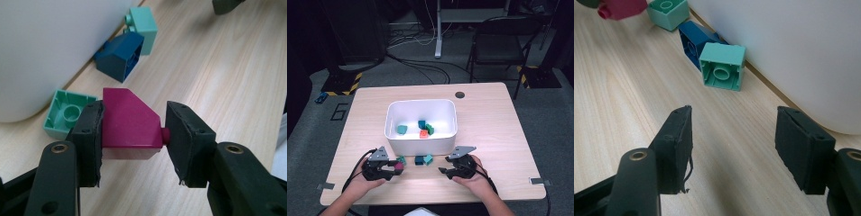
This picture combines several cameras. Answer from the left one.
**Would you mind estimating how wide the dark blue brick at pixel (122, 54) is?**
3.4 centimeters

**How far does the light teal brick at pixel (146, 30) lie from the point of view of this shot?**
16.7 centimeters

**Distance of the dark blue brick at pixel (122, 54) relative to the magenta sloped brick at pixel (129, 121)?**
7.3 centimeters

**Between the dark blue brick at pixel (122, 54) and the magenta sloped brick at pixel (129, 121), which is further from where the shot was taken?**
The dark blue brick

